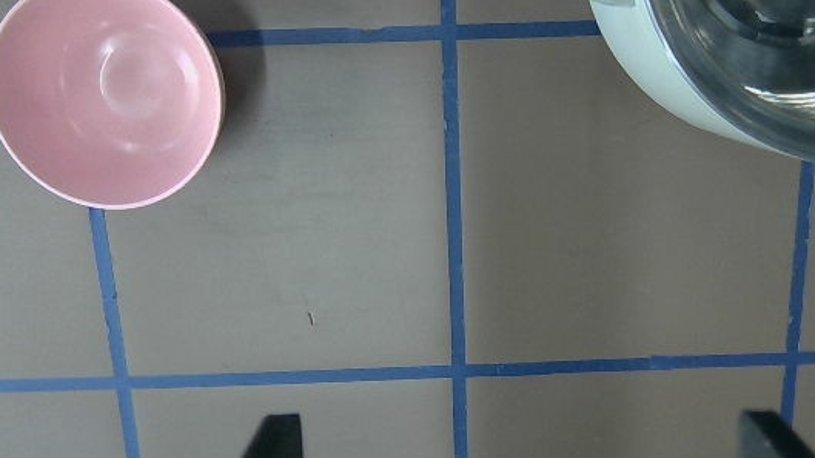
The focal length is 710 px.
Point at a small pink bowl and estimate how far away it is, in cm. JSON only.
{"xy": [105, 85], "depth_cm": 45.2}
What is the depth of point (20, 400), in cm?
51.0
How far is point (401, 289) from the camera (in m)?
0.495
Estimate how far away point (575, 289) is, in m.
0.497
